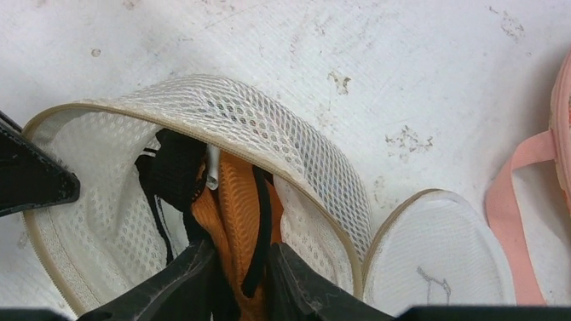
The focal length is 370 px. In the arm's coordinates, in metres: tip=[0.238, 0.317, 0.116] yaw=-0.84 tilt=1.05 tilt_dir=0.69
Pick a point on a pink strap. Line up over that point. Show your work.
Pink strap: at (534, 151)
Going straight down, the gripper lands at: (239, 248)
Gap right in the image ≈ 0.216 m
Gap up in the image ≈ 0.072 m
Image right, in the arm's axes = (cos(yaw), sin(yaw)) = (cos(-0.84), sin(-0.84)) = (0.667, -0.745)
Image up, in the arm's axes = (-sin(yaw), cos(yaw)) = (0.745, 0.667)
Move = gap right * image right + gap up * image up = 0.216 * (0.667, -0.745) + 0.072 * (0.745, 0.667) = (0.198, -0.113) m
New position = tip + move = (0.238, 0.317) + (0.198, -0.113) = (0.436, 0.204) m
Distance to move = sqrt(0.198^2 + (-0.113)^2) = 0.228 m
Lined up before the move (within 0.02 m)? 0.228 >= 0.02, so no
